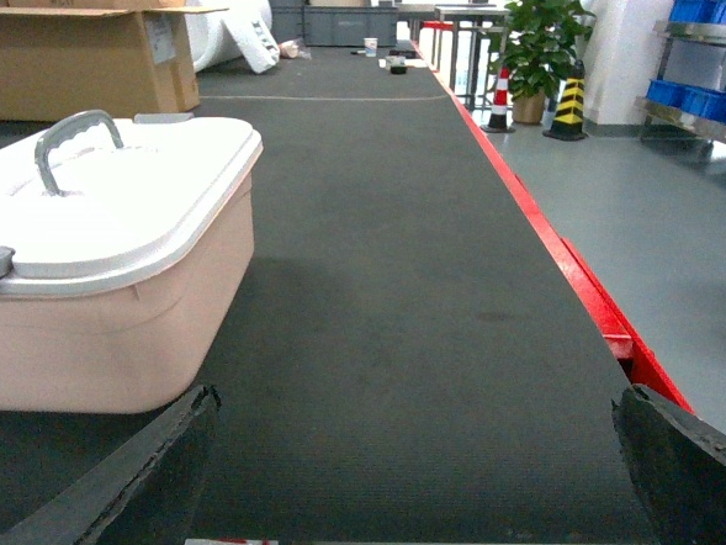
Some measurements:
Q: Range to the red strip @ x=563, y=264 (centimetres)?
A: 59.7
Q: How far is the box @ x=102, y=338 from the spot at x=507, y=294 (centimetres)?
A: 39.2
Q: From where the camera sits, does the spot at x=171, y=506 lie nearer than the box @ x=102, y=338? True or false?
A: True
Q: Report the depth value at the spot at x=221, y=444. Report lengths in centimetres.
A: 36.1
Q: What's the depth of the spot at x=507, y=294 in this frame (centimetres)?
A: 53.7
